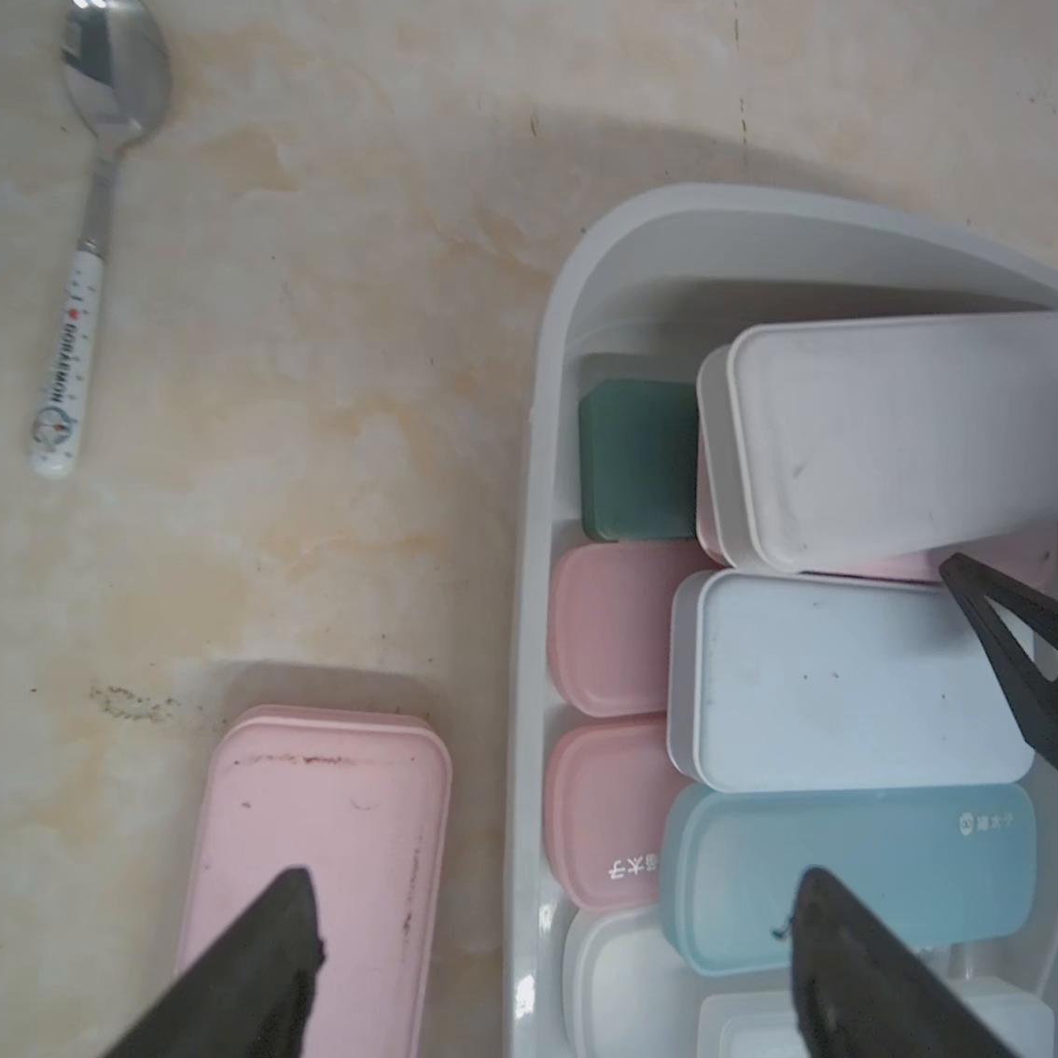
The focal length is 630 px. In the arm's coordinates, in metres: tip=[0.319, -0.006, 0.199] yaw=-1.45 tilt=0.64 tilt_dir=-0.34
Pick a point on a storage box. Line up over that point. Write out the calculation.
Storage box: pixel (531, 615)
Going straight down, the gripper lands at: (398, 694)
Offset right in the image ≈ 0.031 m
Offset up in the image ≈ 0.034 m
Image right, in the arm's axes = (cos(yaw), sin(yaw)) = (cos(-1.45), sin(-1.45)) = (0.121, -0.993)
Image up, in the arm's axes = (-sin(yaw), cos(yaw)) = (0.993, 0.121)
Move = offset right × image right + offset up × image up = 0.031 × (0.121, -0.993) + 0.034 × (0.993, 0.121) = (0.038, -0.027) m
New position = tip + move = (0.319, -0.006) + (0.038, -0.027) = (0.357, -0.033) m
Distance to move = √(0.038² + (-0.027)²) = 0.047 m
Already lined up (within 0.02 m)? 0.047 ≥ 0.02, so no
